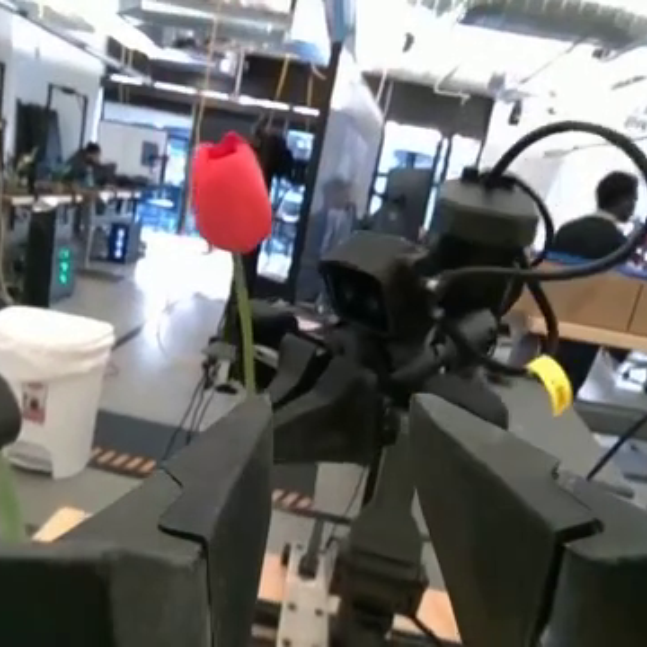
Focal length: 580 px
Q1. To correct an aim that landed on the green stem seen at (4, 496) when the red tulip seen at (227, 182) was the target, which way in the image should it move, right or left?
a: left b: right
A1. b

Q2. If you swept your gaze across the photo from one side edge to the other, which edge, right or left, should you start from to reach the green stem seen at (4, 496) as late as possible?
a: right b: left
A2. a

Q3. If this photo were flipped upside down, would the green stem seen at (4, 496) appear above the red tulip seen at (227, 182)?
a: yes b: no
A3. a

